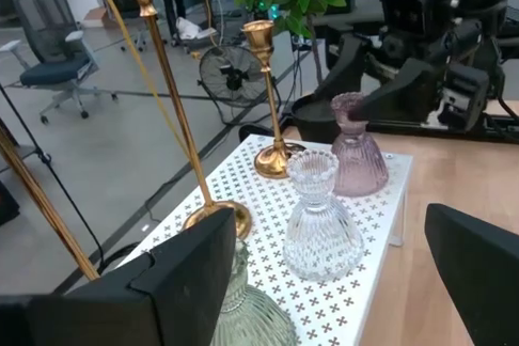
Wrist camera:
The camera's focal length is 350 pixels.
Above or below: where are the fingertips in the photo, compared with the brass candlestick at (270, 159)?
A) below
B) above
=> A
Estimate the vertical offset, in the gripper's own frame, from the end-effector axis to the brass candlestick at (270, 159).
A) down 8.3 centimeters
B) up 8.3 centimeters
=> A
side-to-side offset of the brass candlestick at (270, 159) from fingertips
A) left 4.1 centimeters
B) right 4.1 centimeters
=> A
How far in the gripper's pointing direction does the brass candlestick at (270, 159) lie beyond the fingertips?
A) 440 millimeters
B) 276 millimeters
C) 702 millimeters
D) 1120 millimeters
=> B
